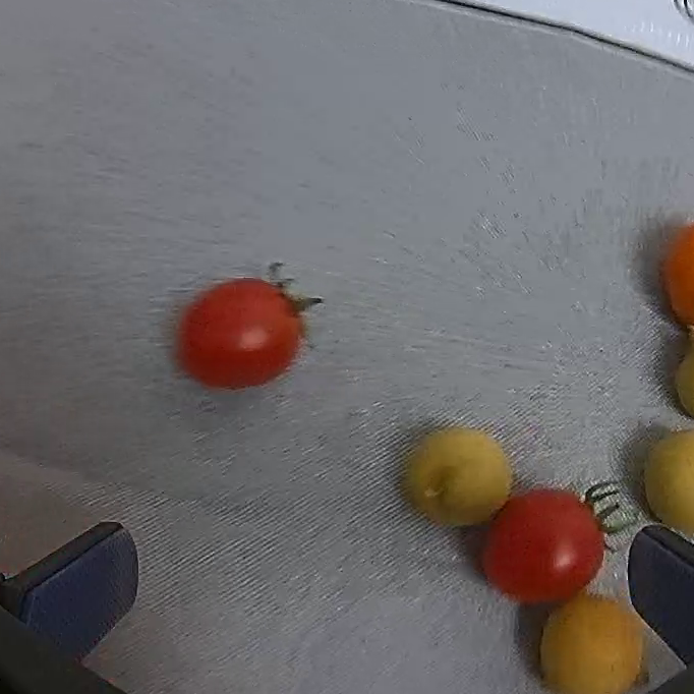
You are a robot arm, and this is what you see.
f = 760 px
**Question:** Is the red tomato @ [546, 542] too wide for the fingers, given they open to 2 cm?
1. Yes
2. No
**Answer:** 1

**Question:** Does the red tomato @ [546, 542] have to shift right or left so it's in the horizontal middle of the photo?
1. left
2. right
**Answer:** 1

